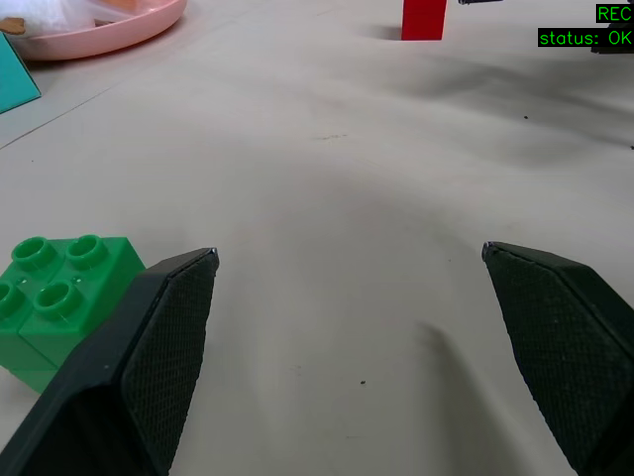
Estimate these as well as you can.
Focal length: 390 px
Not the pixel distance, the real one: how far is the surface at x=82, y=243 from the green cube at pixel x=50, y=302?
1.9 centimetres
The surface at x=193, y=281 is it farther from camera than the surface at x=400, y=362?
nope
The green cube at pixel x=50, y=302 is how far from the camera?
10.0 centimetres
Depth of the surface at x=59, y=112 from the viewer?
26.3 centimetres
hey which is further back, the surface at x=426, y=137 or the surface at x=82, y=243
the surface at x=426, y=137
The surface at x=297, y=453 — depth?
9.8 centimetres
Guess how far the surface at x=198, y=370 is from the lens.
8.6 centimetres
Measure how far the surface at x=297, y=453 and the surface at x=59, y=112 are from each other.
27.7 centimetres
